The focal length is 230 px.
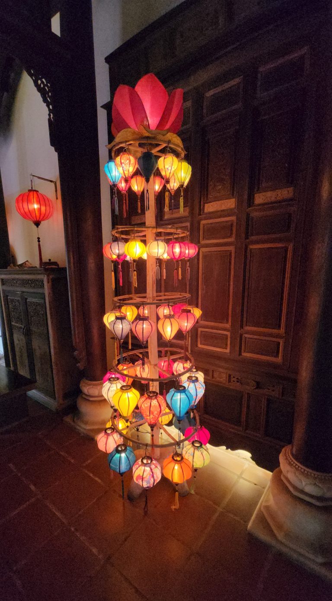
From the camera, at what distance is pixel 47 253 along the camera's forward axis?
5.12 metres

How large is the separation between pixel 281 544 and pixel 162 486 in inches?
49.4

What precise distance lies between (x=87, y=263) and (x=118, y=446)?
240 centimetres

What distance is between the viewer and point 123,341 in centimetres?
417

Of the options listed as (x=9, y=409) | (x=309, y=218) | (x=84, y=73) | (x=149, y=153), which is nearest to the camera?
(x=149, y=153)

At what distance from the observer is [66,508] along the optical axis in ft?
8.02

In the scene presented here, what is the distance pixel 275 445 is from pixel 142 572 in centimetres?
185

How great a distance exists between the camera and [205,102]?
2857 millimetres

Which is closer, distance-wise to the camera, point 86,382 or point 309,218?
point 309,218

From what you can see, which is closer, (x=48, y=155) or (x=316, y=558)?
(x=316, y=558)

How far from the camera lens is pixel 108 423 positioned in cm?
281

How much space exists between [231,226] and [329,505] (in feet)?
9.42

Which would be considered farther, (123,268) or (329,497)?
(123,268)

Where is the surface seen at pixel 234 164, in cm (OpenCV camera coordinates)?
(82, -162, 274)

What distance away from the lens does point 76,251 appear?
339 cm

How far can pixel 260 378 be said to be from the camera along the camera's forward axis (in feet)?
9.18

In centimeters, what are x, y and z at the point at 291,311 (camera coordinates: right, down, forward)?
(139, 13, 254)

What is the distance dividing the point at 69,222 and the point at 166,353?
2.43 meters

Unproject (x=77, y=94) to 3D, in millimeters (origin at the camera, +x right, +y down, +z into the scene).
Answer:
(-1206, -2796, 3117)

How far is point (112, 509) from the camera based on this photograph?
7.93 ft

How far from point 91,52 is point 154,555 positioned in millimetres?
5840

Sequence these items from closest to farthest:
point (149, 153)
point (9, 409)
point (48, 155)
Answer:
point (149, 153) → point (9, 409) → point (48, 155)

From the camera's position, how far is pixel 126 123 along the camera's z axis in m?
2.04
